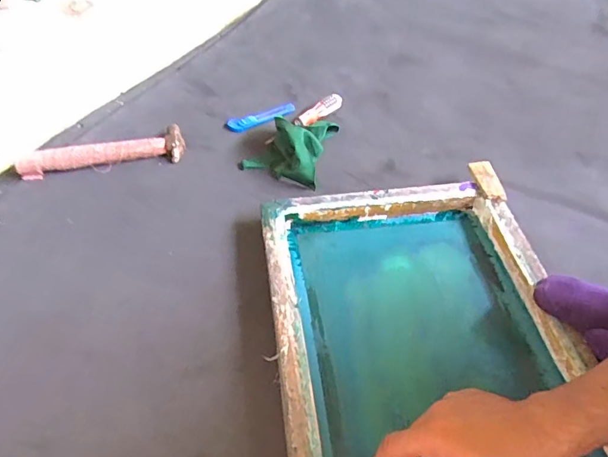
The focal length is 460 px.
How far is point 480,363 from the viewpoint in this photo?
557 mm

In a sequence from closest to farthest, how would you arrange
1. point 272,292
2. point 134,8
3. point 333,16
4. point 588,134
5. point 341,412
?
1. point 341,412
2. point 272,292
3. point 588,134
4. point 333,16
5. point 134,8

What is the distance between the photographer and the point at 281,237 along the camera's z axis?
0.64 metres

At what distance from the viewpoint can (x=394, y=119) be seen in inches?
32.77

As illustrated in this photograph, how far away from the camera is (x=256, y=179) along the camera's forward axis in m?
0.74

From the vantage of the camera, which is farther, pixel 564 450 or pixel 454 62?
pixel 454 62

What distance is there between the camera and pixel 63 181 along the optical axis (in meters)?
0.74

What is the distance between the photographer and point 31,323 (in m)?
0.60

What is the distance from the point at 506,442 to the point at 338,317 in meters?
0.26

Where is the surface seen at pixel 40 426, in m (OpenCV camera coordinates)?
(-0.294, 0.221, 0.515)

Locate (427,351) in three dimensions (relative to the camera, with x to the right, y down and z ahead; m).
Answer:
(0.153, 0.152, 0.569)

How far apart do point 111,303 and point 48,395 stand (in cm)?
13.3

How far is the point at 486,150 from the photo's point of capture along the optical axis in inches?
30.78

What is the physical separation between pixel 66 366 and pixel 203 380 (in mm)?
169

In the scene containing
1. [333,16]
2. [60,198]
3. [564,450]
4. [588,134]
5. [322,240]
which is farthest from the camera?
[333,16]

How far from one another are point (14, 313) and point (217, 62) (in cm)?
58.6

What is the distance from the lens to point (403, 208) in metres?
0.68

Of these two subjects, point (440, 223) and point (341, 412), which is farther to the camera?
point (440, 223)

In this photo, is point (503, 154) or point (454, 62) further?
point (454, 62)

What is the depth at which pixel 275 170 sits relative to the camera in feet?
2.49

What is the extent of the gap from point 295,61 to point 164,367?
2.218 feet

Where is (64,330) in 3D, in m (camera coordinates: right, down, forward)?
(-0.307, 0.131, 0.593)

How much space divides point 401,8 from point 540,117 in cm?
44.5
